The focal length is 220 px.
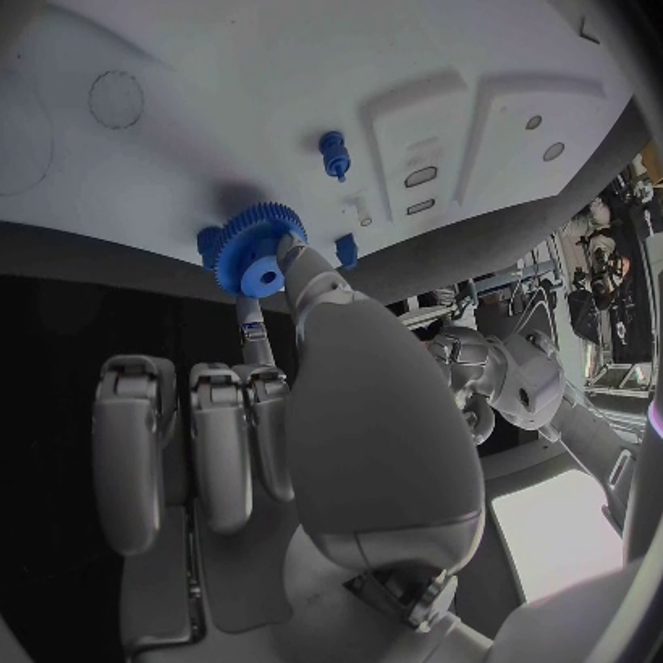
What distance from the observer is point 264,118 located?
3.03 inches

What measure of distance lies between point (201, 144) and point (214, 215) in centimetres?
5.1

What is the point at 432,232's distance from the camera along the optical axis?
0.239 metres

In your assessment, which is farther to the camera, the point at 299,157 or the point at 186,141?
the point at 299,157

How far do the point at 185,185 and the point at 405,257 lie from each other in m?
0.283

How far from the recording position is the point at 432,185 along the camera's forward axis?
139 millimetres

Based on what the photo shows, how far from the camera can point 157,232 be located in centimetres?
11.0

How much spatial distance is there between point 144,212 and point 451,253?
0.377 metres

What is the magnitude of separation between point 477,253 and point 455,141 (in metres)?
0.297

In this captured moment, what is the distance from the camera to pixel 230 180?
0.102 m

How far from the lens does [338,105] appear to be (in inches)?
3.20

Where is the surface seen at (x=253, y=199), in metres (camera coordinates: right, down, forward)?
(-0.048, -0.068, 0.123)

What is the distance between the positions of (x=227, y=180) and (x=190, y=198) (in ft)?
0.079

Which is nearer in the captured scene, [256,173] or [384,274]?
[256,173]

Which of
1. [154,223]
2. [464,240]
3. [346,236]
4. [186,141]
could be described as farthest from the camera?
[464,240]

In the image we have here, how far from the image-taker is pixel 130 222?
9.0 cm

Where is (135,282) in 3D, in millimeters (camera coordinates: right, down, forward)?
(-189, -41, 155)

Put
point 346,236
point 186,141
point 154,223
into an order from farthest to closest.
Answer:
1. point 346,236
2. point 154,223
3. point 186,141

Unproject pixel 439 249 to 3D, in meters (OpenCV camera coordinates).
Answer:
(0.159, -0.095, 0.294)

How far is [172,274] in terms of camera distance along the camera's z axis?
0.172 meters

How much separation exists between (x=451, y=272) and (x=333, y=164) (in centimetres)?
42.3

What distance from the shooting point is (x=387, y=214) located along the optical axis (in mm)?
179

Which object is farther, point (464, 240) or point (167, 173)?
point (464, 240)
